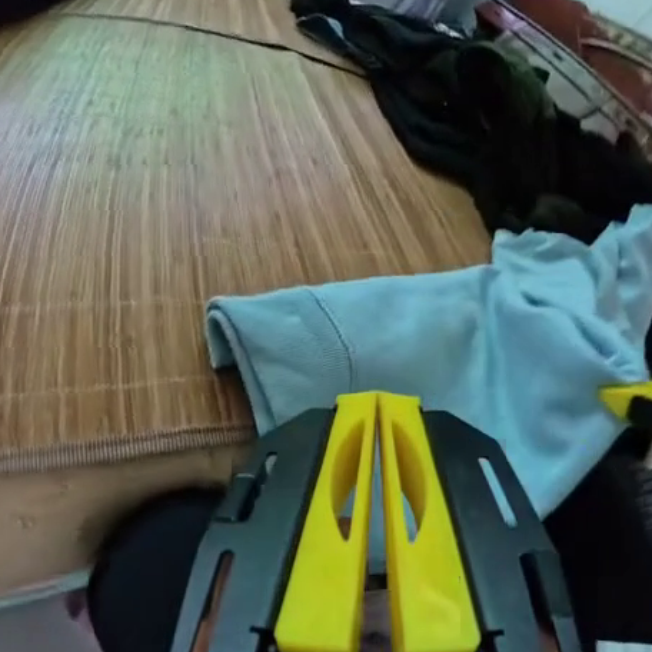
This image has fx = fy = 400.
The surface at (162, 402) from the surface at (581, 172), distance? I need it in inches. 31.0 in.
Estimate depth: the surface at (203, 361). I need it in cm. 27.9 cm.
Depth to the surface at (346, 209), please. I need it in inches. 17.9 in.
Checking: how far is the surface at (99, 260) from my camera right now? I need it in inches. 11.6 in.
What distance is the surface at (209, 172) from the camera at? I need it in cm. 40.1 cm.
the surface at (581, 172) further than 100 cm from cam No.
